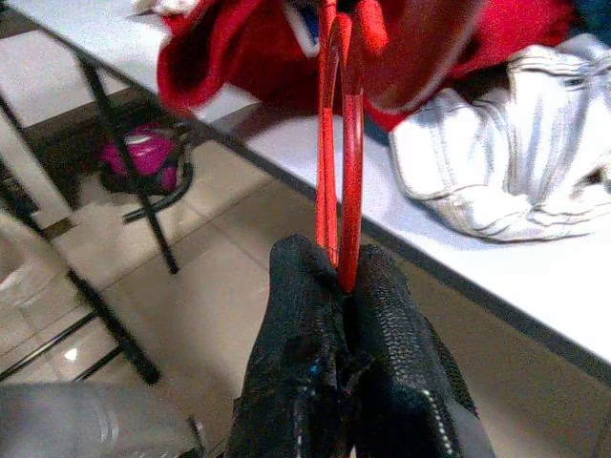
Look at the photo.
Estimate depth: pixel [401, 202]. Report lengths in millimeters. Its depth is about 233 mm.
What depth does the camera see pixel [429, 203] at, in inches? It's 8.6 in away.
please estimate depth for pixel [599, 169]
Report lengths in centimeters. 20.5 cm or so.
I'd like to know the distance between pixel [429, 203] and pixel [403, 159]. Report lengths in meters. Best guess: 0.041 m.
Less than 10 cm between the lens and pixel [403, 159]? No.
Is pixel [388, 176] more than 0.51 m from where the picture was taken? No.
